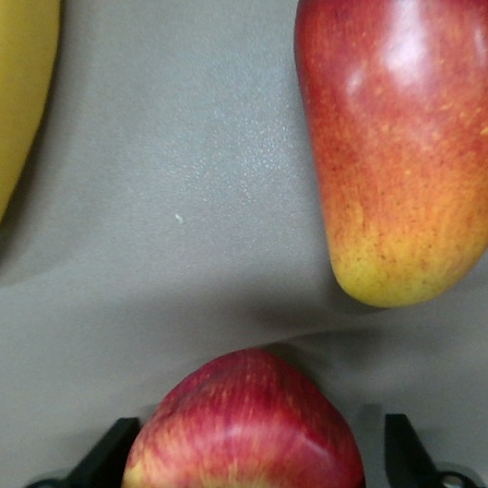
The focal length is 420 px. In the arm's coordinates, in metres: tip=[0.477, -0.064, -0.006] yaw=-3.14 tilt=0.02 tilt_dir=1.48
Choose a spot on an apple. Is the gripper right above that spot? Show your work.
Apple: at (241, 442)
Where the gripper would land: (265, 425)
Error right in the picture ≈ -0.002 m
Error up in the picture ≈ 0.024 m (measured parallel to the ground, though from here the point appears below the landing spot)
Picture right, in the arm's axes = (cos(yaw), sin(yaw)) = (cos(-3.14), sin(-3.14)) = (-1.000, -0.002)
Picture up, in the arm's axes = (-sin(yaw), cos(yaw)) = (0.002, -1.000)
Move = error right × picture right + error up × picture up = -0.002 × (-1.000, -0.002) + 0.024 × (0.002, -1.000) = (0.002, -0.024) m
Target = tip + move = (0.477, -0.064) + (0.002, -0.024) = (0.479, -0.088) m
Distance to move = √(0.002² + (-0.024)²) = 0.024 m
Lined up (within 0.02 m)? 0.024 ≥ 0.02, so no
